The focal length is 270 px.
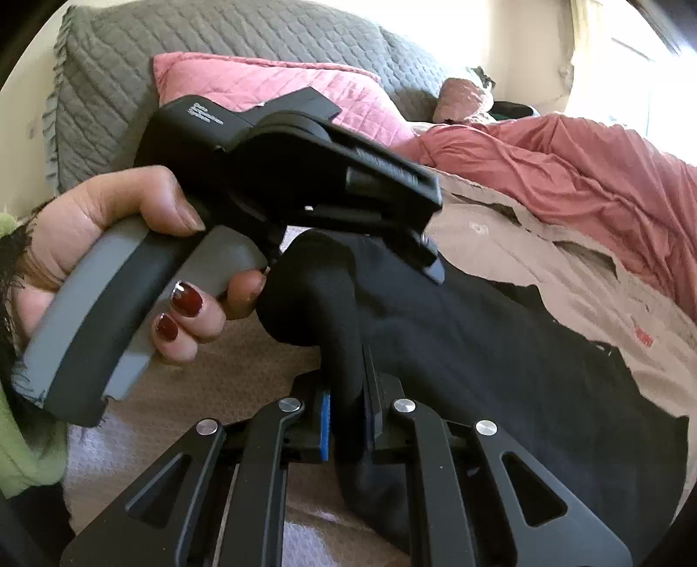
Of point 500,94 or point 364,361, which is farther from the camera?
point 500,94

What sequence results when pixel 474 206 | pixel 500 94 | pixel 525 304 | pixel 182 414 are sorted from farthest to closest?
pixel 500 94
pixel 474 206
pixel 525 304
pixel 182 414

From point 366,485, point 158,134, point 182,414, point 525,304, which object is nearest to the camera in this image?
point 158,134

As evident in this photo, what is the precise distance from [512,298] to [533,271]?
116mm

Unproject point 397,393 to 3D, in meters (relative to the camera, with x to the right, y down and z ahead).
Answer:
(0.018, 0.037, 0.087)

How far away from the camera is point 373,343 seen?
0.488ft

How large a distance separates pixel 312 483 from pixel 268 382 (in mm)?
66

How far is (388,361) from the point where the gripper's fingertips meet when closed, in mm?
24

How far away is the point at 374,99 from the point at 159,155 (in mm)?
717

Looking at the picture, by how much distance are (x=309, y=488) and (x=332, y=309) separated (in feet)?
0.29

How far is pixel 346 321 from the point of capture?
9.7 centimetres

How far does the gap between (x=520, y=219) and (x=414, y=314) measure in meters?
0.38

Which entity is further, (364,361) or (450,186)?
(450,186)

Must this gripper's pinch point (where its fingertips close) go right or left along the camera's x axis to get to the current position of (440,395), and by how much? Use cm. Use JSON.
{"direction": "right", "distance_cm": 4.6}

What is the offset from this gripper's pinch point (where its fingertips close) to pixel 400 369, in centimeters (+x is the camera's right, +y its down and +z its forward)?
(2.8, 0.7, 0.6)

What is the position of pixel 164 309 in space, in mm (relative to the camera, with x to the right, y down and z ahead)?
(-64, 8, 78)

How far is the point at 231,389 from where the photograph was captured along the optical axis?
139mm

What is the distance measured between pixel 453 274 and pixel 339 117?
0.53 m

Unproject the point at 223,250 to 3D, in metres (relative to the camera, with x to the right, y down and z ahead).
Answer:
(-0.048, -0.014, 0.097)

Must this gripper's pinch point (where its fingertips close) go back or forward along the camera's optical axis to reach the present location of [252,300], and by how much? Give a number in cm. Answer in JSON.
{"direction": "back", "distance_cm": 3.0}

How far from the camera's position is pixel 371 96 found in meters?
0.59

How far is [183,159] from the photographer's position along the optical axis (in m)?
0.07

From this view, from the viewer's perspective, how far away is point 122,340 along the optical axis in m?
0.06

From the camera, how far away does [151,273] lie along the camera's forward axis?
2.93 inches

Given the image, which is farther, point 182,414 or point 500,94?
point 500,94

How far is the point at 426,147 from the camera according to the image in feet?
2.09

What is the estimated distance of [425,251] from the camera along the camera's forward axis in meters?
0.14
